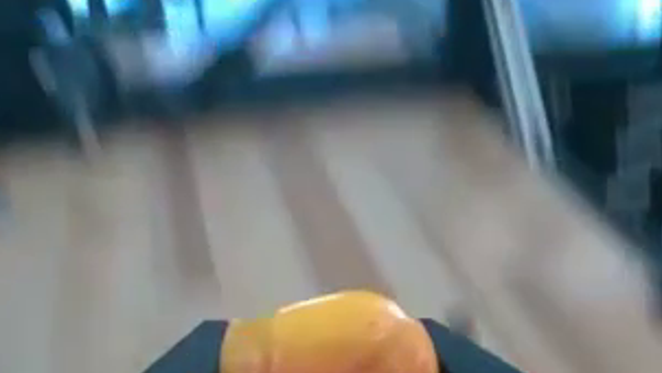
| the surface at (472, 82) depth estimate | 23.2 in |
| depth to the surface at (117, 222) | 17.0 in |
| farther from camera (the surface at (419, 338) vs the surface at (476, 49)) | the surface at (476, 49) |
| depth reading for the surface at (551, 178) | 19.2 in |
